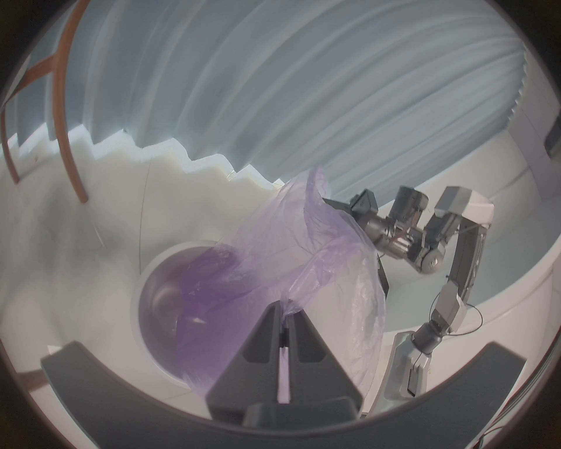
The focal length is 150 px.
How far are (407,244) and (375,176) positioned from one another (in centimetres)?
104.7

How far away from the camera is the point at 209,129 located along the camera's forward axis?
415mm

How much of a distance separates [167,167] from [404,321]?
1.639 m

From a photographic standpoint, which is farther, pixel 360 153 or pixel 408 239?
pixel 360 153

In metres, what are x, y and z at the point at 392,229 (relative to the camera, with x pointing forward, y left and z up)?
(0.211, -0.180, -0.008)

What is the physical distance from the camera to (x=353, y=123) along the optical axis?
0.603m

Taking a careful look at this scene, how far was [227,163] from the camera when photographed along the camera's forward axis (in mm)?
672

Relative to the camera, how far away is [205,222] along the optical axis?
1.623 ft

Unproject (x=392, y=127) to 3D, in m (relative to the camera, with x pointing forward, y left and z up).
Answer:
(0.628, -0.615, 0.536)

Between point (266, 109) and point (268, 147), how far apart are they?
21.2 cm

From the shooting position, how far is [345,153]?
721 mm

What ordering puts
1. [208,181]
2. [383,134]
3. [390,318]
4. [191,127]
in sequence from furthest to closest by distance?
[390,318] > [383,134] > [208,181] > [191,127]

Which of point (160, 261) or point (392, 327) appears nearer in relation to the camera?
point (160, 261)

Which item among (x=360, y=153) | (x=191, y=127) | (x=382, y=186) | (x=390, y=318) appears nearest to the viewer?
(x=191, y=127)

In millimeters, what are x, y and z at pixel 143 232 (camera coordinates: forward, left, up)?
(333, 384, -22)

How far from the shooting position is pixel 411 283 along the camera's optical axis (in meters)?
1.395

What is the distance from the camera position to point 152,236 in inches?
13.72

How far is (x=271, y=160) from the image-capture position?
0.726 m

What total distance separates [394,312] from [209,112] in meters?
1.753

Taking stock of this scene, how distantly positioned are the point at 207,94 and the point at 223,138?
0.207 metres

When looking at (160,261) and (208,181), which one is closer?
(160,261)

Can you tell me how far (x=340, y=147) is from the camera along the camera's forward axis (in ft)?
2.324

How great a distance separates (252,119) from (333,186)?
2.502ft
